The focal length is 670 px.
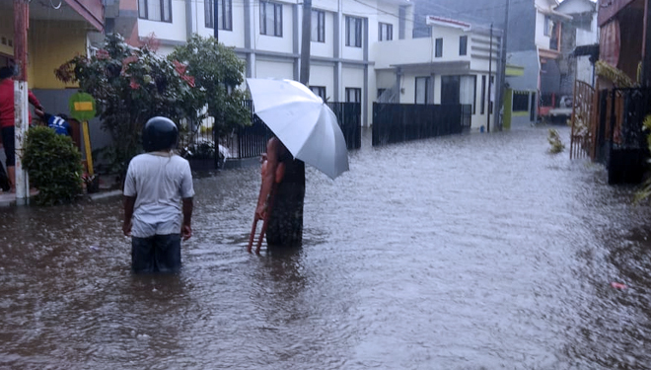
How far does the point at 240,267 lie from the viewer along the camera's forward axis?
663 centimetres

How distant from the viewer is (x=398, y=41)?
36031mm

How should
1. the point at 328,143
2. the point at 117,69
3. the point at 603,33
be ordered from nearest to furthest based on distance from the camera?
the point at 328,143 < the point at 117,69 < the point at 603,33

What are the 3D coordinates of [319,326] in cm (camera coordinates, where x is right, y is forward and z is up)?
(-5, 502, -105)

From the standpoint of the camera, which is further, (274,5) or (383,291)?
(274,5)

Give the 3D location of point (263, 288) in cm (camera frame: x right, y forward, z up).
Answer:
(-55, 595, -92)

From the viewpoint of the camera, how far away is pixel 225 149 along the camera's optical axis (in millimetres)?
15844

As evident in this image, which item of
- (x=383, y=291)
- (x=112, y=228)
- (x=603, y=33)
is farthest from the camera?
(x=603, y=33)

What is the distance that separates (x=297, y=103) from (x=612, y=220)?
4.73m

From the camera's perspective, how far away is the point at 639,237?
795 cm

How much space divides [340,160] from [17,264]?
341 centimetres

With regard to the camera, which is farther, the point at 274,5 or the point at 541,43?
the point at 541,43

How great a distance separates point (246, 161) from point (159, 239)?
10.1m

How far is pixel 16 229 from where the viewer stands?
8133 millimetres

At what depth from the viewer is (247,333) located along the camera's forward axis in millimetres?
4855

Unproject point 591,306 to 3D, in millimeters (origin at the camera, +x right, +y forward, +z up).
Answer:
(2178, 5496, -994)

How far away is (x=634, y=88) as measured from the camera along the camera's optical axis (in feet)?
39.2

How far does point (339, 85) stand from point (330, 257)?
94.0ft

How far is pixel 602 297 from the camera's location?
18.8 ft

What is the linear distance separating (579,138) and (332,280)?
1290cm

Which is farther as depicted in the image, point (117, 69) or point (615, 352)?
point (117, 69)

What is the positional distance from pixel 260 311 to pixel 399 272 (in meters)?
1.69

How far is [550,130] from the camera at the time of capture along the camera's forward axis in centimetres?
1995
